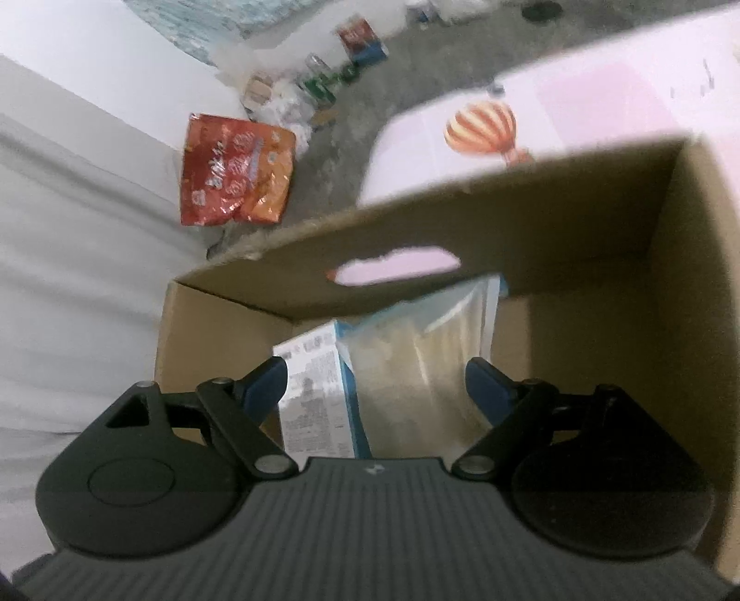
Given the surface at (319, 122) and the surface at (264, 447), return the one closer to the camera. Tell me briefly. The surface at (264, 447), it seems.
what's the real distance the surface at (264, 447) to the surface at (415, 144)
Tell me briefly. Somewhere around 29.0 cm.
Please report the distance between the lens and the surface at (594, 38). Tell me briefly. About 68.2 cm.
